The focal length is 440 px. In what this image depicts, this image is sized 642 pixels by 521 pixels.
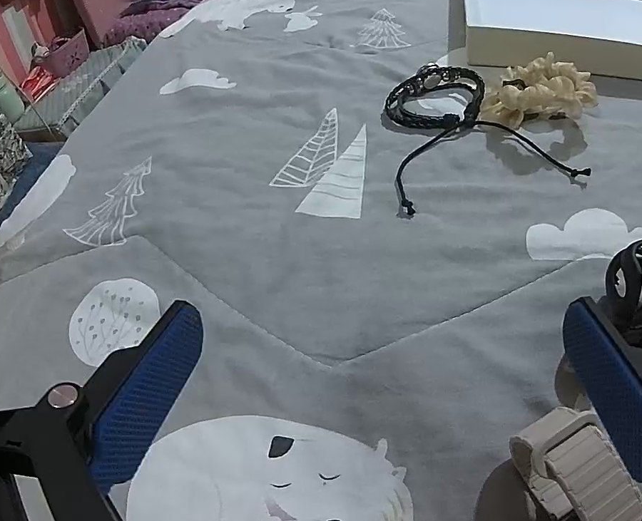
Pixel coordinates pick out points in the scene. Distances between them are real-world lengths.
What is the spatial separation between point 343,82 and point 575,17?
0.858ft

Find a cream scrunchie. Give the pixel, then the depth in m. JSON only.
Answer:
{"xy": [545, 91], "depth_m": 0.218}

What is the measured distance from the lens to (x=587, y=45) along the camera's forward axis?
25.8 centimetres

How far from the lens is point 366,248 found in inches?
8.67

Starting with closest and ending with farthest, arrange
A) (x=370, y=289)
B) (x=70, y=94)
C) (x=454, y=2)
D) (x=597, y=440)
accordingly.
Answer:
1. (x=597, y=440)
2. (x=370, y=289)
3. (x=454, y=2)
4. (x=70, y=94)

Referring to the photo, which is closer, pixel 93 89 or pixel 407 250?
pixel 407 250

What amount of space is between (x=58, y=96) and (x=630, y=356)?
1.405 m

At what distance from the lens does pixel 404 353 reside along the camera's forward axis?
0.184 m

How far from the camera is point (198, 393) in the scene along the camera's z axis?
18.8cm

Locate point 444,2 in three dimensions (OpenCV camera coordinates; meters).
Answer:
(0.123, -0.264, 0.384)

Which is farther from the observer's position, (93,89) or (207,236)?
(93,89)

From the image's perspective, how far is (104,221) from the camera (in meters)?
0.263

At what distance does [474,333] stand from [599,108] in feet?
0.662

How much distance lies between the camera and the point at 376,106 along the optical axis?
28.9cm

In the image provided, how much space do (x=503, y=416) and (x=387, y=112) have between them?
20.2cm

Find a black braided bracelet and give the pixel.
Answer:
[434, 95]

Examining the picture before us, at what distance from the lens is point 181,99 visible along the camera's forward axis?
1.102ft

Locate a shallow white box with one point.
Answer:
(609,31)

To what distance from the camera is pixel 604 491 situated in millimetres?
100

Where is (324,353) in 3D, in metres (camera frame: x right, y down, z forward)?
(0.001, 0.041, 0.191)

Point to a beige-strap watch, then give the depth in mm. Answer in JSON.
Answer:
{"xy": [584, 483], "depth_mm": 103}
